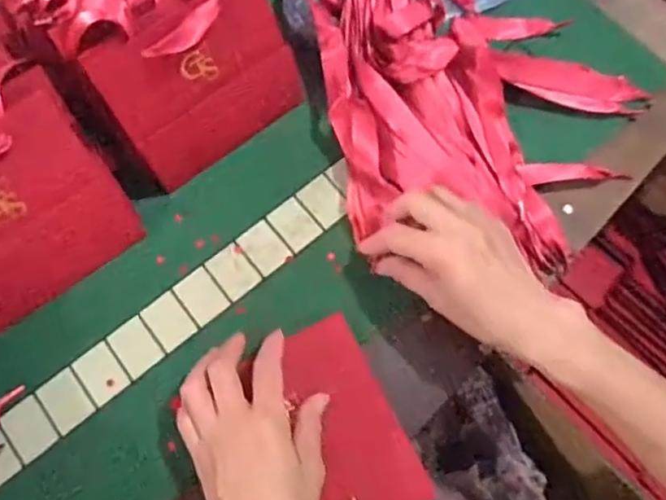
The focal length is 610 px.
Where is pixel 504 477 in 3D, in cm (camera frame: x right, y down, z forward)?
(13.8, 18.4, 53.9)

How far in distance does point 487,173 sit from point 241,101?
204 mm

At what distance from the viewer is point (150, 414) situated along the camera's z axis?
447mm

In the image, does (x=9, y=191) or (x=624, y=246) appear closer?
(x=9, y=191)

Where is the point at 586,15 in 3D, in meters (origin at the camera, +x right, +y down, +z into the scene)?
(0.228, -0.214, 0.556)

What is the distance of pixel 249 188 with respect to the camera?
1.605 ft

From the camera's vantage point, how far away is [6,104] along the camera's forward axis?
38.5 centimetres

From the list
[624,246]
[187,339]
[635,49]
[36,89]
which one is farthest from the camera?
[624,246]

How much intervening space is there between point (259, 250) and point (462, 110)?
20.1 cm

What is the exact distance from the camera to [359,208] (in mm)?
483

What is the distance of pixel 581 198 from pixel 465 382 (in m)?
0.18

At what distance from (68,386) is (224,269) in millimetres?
144

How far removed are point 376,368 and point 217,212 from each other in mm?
173

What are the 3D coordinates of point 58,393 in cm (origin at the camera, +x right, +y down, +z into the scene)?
(-20.4, 10.5, 44.5)

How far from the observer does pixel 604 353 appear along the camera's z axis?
0.42m

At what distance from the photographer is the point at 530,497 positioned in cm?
55.3

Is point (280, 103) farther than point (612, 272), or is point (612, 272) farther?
point (612, 272)

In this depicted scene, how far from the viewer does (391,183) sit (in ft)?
1.59

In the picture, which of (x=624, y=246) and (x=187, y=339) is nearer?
(x=187, y=339)

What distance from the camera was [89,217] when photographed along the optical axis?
0.44 m

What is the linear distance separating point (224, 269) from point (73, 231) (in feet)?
0.39

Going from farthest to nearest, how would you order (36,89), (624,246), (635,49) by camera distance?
(624,246) → (635,49) → (36,89)

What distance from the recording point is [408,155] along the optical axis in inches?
19.22
